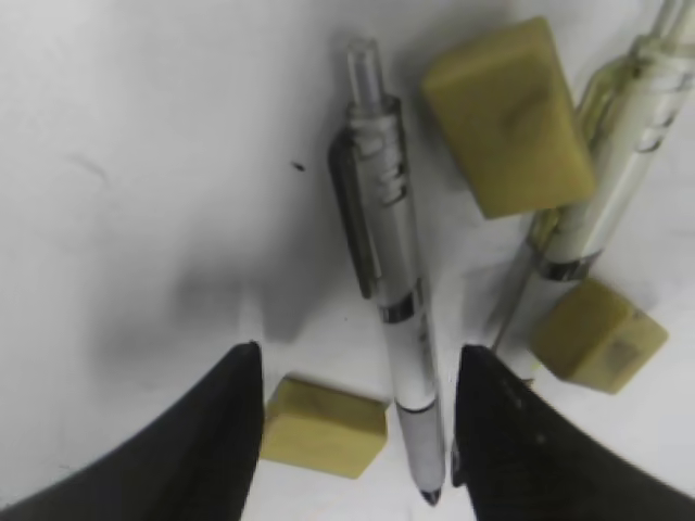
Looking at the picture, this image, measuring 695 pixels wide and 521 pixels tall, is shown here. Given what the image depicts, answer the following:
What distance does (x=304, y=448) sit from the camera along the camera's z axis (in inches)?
5.96

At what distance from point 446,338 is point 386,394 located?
2.7 centimetres

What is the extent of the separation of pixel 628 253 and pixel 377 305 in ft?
0.205

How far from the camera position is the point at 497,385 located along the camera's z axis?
0.097 meters

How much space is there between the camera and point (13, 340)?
0.136 metres

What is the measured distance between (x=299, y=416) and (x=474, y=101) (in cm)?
9.5

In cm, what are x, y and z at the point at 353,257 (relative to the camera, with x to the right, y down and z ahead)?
(0.1, 0.4, 12.3)

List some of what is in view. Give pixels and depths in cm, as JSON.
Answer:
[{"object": "tan eraser", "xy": [323, 426], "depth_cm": 14.8}, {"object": "grey pen", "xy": [397, 293], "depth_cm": 12.4}]

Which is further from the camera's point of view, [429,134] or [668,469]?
[668,469]

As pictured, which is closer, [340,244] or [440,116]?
[440,116]

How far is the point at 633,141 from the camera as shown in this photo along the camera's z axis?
106 millimetres

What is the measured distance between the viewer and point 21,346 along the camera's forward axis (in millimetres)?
138

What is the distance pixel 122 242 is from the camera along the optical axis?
0.121 m

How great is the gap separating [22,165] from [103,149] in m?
0.017

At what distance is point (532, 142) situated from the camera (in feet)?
0.326

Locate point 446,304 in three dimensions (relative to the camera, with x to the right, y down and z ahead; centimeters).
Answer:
(2.6, 1.7, 13.8)

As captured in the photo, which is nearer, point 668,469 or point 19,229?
point 19,229

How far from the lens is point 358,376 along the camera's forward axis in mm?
152
